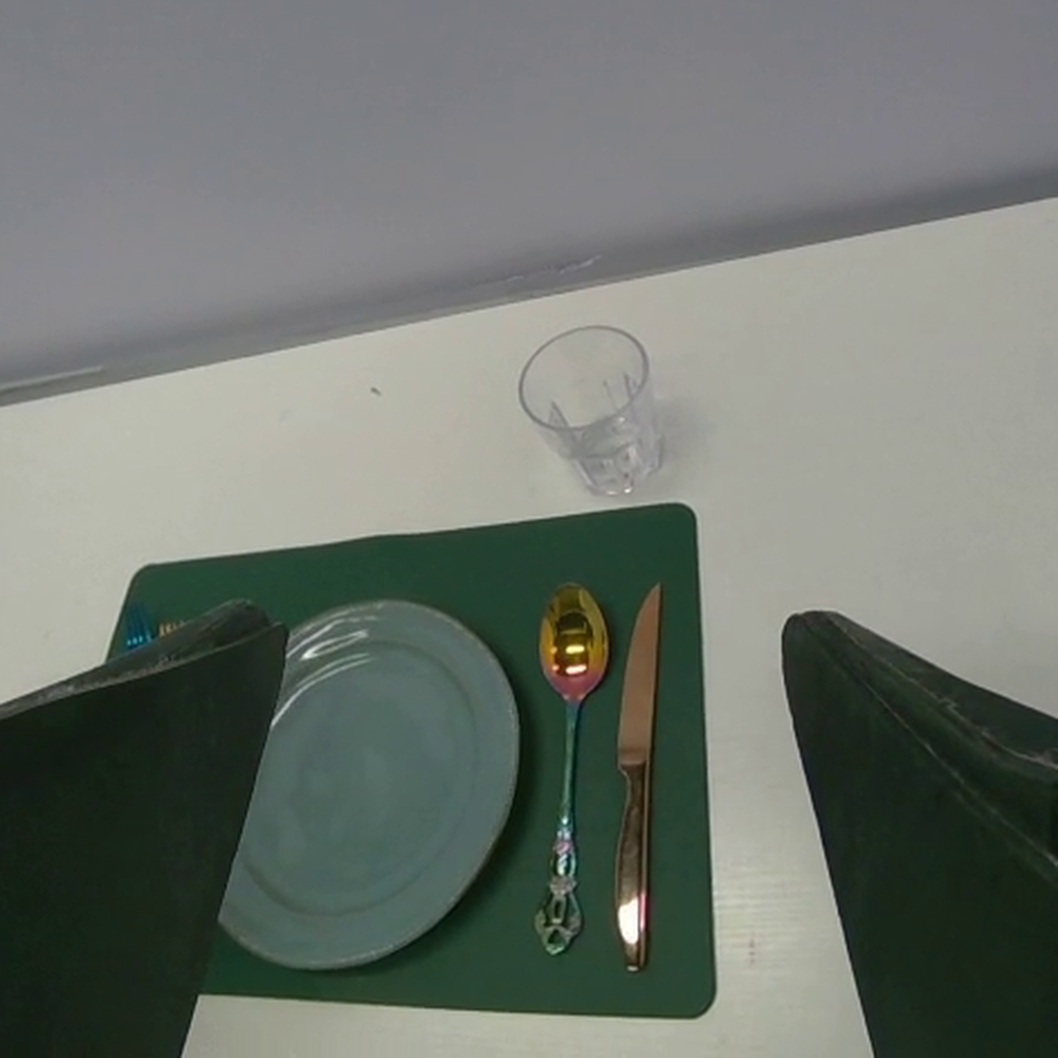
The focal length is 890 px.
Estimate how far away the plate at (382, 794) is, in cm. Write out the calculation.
Real size ≈ 21.1 cm
Opposite edges: (338, 966), (428, 609)
Size in pixels = √((428 − 338)² + (966 − 609)²) = 368 px
Distance = focal length × real size ÷ size in pixels = 890 × 21.1 ÷ 368 = 51.0 cm
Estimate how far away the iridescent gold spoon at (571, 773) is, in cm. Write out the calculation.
Real size ≈ 19.8 cm
Opposite edges: (569, 944), (574, 585)
Size in pixels = √((574 − 569)² + (944 − 585)²) = 359 px
Distance = focal length × real size ÷ size in pixels = 890 × 19.8 ÷ 359 = 49.1 cm
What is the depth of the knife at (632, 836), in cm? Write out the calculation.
Real size ≈ 20.1 cm
Opposite edges: (627, 969), (642, 607)
Size in pixels = √((642 − 627)² + (969 − 607)²) = 362 px
Distance = focal length × real size ÷ size in pixels = 890 × 20.1 ÷ 362 = 49.4 cm
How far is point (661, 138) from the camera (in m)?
0.633
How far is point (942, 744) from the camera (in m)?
0.090
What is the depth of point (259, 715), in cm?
13.9
